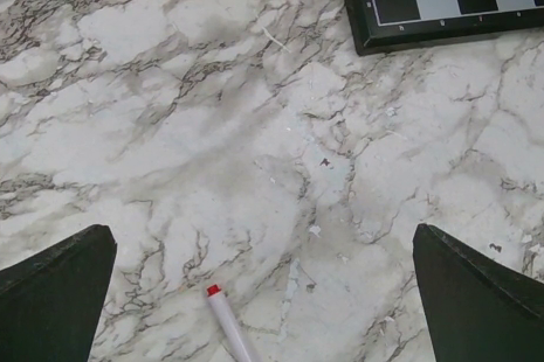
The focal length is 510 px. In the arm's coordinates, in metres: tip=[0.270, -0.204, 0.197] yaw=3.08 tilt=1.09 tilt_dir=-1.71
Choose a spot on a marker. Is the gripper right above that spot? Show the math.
Marker: pixel (246, 355)
Spot straight below the gripper: (226, 261)
Offset right in the image ≈ 0.014 m
Offset up in the image ≈ -0.058 m
Image right, in the arm's axes = (cos(yaw), sin(yaw)) = (cos(3.08), sin(3.08)) = (-0.998, 0.062)
Image up, in the arm's axes = (-sin(yaw), cos(yaw)) = (-0.062, -0.998)
Move = offset right · image right + offset up · image up = 0.014 · (-0.998, 0.062) + (-0.058) · (-0.062, -0.998) = (-0.010, 0.059) m
New position = tip + move = (0.270, -0.204) + (-0.010, 0.059) = (0.260, -0.145) m
Length of the move = √((-0.010)² + 0.059²) = 0.060 m
Lined up (within 0.02 m)? 0.060 ≥ 0.02, so no
